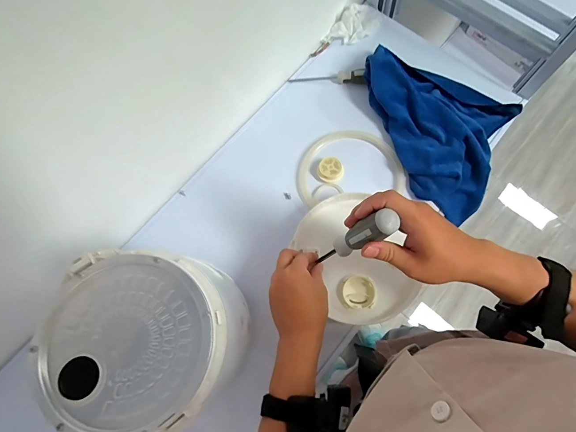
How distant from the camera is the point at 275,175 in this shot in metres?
0.607

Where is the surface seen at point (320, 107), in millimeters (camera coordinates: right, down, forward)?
(66, -209, 629)

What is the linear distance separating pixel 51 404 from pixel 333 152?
0.510 m

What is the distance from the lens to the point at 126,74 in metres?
0.573

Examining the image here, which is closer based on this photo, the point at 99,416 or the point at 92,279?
the point at 99,416

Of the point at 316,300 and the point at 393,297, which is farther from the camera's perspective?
the point at 393,297

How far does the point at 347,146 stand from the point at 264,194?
0.178m

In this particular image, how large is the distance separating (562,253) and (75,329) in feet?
6.249

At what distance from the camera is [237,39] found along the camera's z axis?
0.638m

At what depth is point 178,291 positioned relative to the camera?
14.92 inches

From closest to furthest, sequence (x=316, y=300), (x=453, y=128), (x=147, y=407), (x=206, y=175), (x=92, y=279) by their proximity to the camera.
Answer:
(x=147, y=407), (x=92, y=279), (x=316, y=300), (x=453, y=128), (x=206, y=175)

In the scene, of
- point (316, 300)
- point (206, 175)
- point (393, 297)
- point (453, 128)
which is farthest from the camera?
point (206, 175)

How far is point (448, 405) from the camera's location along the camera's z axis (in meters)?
0.246

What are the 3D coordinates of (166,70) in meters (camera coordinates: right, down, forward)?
(-0.209, -0.256, 0.605)

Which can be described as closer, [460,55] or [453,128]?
[453,128]

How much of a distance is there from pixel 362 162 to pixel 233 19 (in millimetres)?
354

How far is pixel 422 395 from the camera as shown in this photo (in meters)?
0.267

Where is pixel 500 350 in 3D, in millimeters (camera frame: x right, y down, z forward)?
(208, 131, 301)

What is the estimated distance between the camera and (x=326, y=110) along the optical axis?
24.87 inches

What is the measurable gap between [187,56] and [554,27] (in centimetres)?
66.2

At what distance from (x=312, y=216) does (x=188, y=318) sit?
25.0 centimetres

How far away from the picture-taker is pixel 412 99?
0.563 metres

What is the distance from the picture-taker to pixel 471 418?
22.9cm
